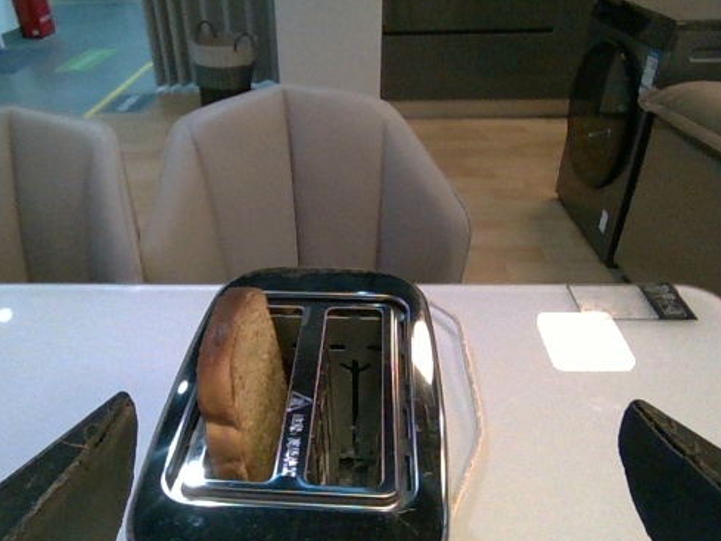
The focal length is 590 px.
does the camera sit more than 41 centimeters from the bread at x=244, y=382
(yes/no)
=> No
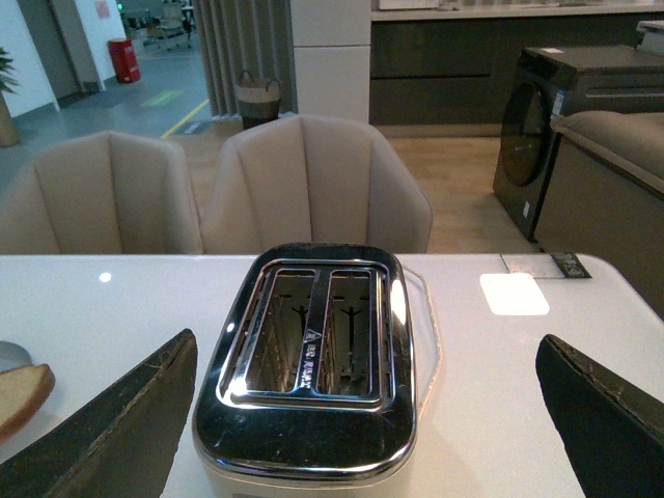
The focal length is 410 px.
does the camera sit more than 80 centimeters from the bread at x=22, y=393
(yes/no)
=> No
